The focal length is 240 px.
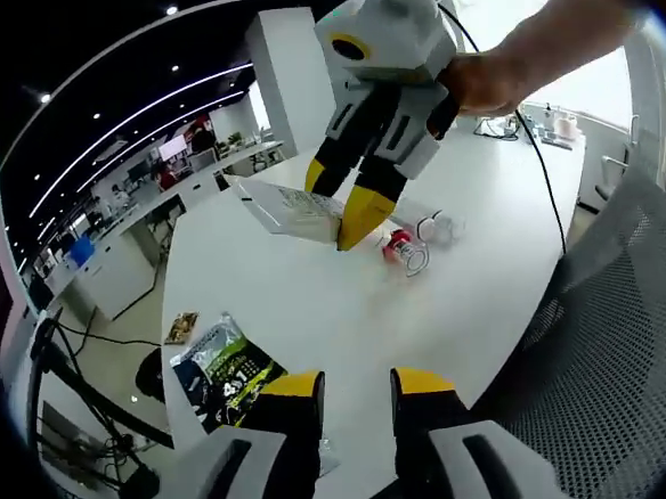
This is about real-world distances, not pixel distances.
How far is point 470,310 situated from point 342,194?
407 mm

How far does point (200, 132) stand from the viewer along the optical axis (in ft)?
10.988

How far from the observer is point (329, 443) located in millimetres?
148

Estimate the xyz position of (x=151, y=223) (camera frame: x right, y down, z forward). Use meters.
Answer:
(-2.669, -0.403, 2.769)

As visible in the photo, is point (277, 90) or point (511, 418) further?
point (277, 90)

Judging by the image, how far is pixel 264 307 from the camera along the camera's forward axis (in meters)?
0.307

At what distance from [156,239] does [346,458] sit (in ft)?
11.896

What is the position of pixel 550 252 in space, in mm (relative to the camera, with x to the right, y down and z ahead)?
(298, 0, 232)

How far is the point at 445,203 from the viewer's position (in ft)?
1.317

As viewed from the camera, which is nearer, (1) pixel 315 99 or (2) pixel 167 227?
(1) pixel 315 99

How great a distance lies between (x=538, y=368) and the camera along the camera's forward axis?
0.447 ft

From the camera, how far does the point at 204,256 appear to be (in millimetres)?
492

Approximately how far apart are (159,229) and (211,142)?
1.674 m

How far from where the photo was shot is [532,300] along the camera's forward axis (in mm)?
192

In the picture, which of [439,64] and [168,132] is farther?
[168,132]

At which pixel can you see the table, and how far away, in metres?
(319, 303), 0.287 metres

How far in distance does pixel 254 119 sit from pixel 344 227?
20.257ft

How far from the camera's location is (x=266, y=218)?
0.114 m
